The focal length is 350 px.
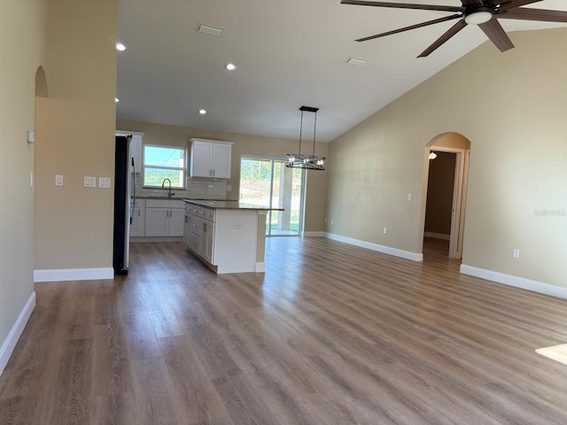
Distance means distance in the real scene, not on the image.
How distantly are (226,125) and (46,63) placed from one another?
4.41 meters

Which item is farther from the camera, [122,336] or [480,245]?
[480,245]

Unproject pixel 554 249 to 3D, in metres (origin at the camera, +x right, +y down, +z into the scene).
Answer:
(3.40, 0.46, 4.45)

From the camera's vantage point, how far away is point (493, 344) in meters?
2.80

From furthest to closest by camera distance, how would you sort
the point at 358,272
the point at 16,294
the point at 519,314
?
the point at 358,272 > the point at 519,314 > the point at 16,294

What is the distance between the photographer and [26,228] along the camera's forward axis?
110 inches

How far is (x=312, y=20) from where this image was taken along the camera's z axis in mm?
4387

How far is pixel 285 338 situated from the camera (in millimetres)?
2734

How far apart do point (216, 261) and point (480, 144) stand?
4259 mm

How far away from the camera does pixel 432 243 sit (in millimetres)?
8758

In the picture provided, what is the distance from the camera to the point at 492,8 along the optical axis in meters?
2.50

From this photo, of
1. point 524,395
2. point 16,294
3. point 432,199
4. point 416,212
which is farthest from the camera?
point 432,199

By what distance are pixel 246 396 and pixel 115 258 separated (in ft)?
10.3

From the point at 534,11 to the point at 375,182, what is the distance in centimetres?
504

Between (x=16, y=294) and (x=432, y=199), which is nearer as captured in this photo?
(x=16, y=294)

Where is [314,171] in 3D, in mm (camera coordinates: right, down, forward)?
(826, -1082, 9281)

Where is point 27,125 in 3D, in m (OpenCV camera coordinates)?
(-1.99, -0.68, 2.75)

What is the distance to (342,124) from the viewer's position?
809 centimetres

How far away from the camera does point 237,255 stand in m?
4.80

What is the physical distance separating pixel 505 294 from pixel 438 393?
2.96 metres

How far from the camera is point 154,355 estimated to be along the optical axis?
7.75 ft

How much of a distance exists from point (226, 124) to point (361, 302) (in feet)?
18.0

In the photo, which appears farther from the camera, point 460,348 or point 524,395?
point 460,348
